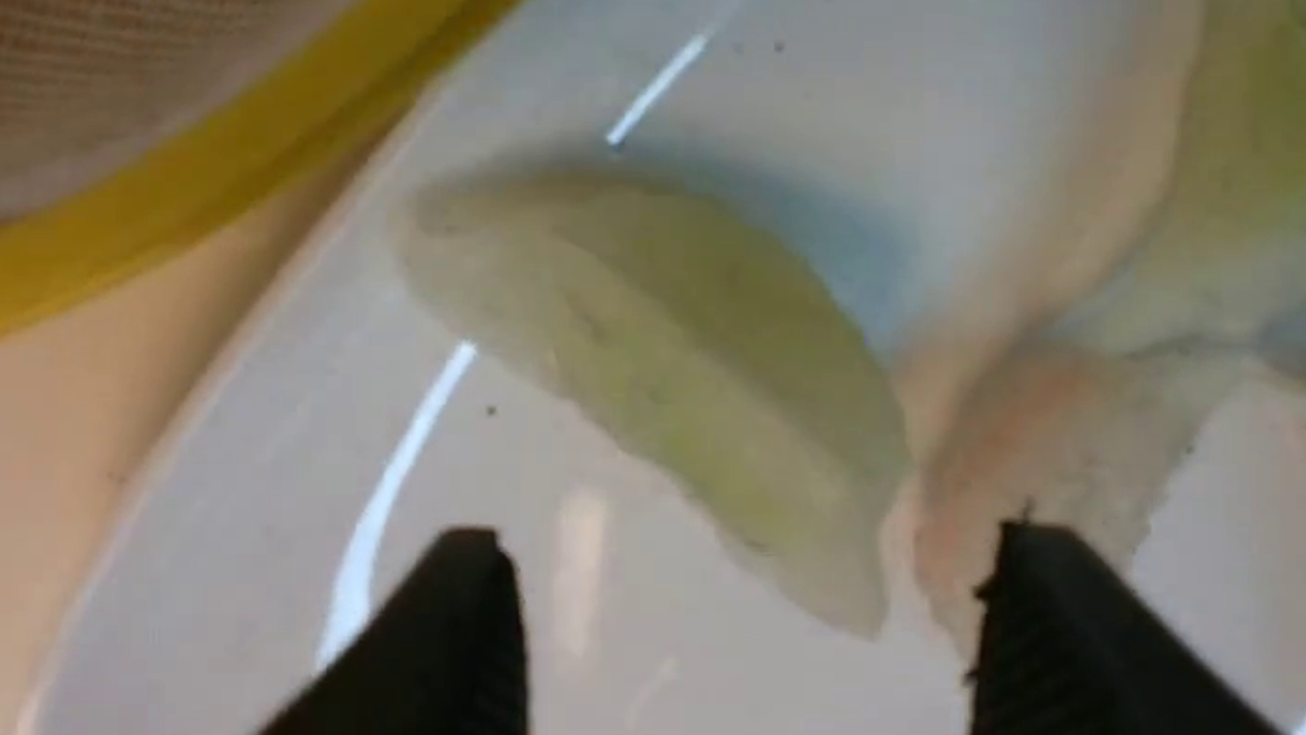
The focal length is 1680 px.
[request] How long is the pale green dumpling at x=594, y=273 at its longest point?
[reply] 57 mm
[request] Hey, how wide's the pale green dumpling at x=594, y=273?
[reply] 29 mm
